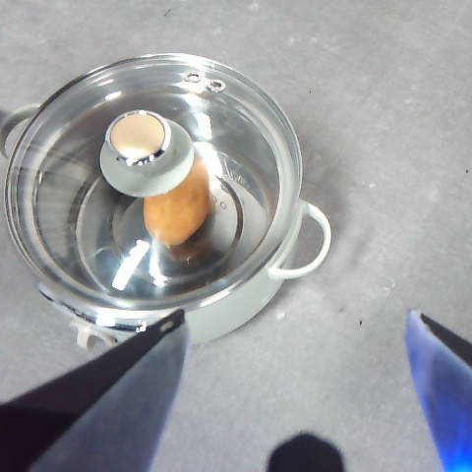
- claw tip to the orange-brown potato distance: 0.284 meters.
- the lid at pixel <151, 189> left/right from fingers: Left by 0.108 meters.
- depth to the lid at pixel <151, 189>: 0.328 meters.
